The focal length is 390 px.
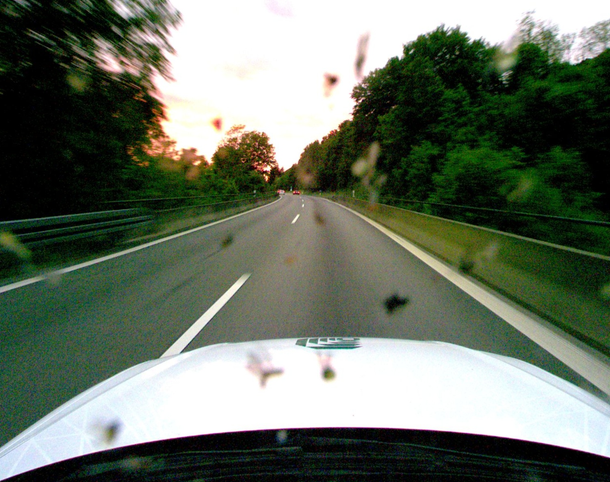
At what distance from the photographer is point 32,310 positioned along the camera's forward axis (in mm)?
5532

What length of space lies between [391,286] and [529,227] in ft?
52.1

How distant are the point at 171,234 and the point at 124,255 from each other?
4.33 m

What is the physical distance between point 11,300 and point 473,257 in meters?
7.46

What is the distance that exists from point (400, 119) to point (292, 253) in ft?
141

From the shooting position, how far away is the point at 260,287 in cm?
657

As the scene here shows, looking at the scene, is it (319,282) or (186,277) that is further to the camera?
(186,277)

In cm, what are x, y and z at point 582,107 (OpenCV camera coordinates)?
(2780, -1309, 3683)

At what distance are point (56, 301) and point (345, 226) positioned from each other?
11.4 m

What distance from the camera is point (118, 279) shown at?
23.8ft

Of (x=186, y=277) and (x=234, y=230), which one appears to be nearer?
(x=186, y=277)

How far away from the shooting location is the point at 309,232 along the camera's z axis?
1421 centimetres

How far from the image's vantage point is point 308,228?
15.7 meters

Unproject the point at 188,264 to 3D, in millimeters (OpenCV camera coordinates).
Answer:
(-2454, 459, 8646)

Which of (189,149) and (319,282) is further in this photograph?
(189,149)

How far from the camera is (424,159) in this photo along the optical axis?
35.3m

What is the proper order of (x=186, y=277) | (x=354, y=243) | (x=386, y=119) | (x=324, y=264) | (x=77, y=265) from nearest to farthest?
(x=186, y=277) → (x=324, y=264) → (x=77, y=265) → (x=354, y=243) → (x=386, y=119)

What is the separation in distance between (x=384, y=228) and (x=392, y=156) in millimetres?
32859

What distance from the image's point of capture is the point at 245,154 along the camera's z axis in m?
75.0

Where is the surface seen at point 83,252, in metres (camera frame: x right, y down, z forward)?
(-5.86, 0.26, 10.87)

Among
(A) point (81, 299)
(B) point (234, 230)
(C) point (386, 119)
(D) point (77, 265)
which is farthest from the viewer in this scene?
(C) point (386, 119)

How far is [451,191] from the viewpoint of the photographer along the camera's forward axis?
73.7ft

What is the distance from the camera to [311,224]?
1737 cm
